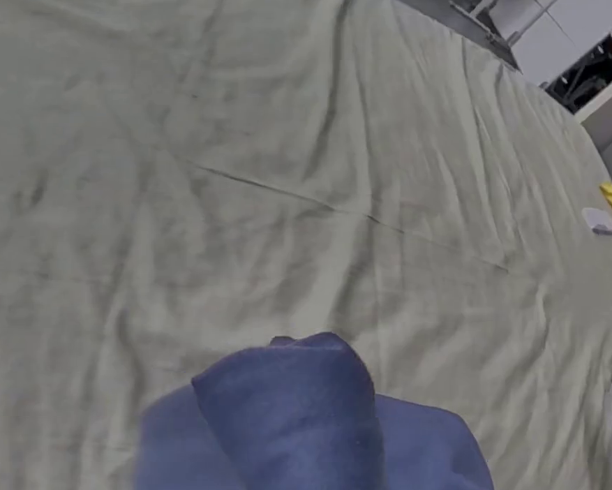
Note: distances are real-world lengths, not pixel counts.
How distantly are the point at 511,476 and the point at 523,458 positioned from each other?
0.098 feet

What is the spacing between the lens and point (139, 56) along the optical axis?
38.1cm

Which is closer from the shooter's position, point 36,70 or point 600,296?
point 36,70

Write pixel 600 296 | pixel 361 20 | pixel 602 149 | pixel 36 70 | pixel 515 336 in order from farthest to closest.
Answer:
pixel 602 149, pixel 361 20, pixel 600 296, pixel 515 336, pixel 36 70

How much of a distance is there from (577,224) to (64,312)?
2.571ft

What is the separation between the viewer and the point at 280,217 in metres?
0.337

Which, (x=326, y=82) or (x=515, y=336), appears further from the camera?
(x=326, y=82)

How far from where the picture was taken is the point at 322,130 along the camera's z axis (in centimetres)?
42.8

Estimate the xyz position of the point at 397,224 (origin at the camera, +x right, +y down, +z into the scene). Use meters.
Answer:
(0.092, -0.022, 0.399)

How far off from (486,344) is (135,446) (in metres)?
0.333

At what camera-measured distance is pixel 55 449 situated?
179 millimetres

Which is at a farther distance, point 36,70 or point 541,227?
point 541,227

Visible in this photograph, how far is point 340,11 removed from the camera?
65.4cm

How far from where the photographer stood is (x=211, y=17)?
0.476 metres

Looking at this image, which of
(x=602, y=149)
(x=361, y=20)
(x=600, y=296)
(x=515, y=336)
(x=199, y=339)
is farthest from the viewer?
(x=602, y=149)

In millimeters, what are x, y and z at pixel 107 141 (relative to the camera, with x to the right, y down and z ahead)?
(-165, -93, 309)

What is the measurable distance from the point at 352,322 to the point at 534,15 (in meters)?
3.746

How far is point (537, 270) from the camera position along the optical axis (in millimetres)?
486

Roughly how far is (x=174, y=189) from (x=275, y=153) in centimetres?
10.9

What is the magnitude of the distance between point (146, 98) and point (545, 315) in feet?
1.697

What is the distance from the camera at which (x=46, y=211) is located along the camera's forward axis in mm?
255

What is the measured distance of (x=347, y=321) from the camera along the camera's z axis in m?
0.310

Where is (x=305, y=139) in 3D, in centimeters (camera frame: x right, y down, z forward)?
(-0.2, -10.9, 40.6)
